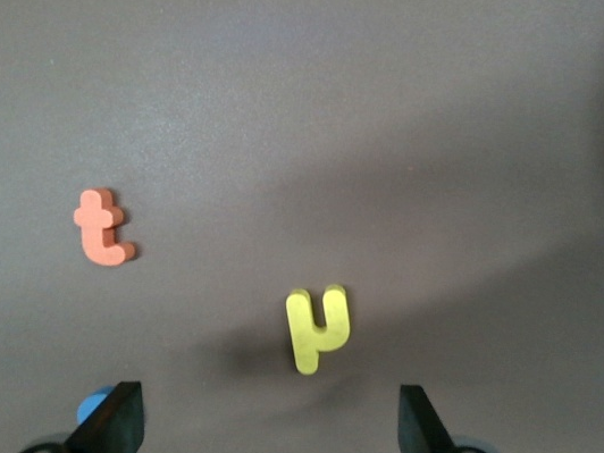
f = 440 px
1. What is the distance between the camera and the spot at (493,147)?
16.0 cm
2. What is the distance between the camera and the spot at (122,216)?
17.8 cm
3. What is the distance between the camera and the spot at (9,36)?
17.4 cm
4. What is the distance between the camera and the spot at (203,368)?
18.6 cm
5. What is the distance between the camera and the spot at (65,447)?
11.2 cm
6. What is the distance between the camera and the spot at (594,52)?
15.2 cm
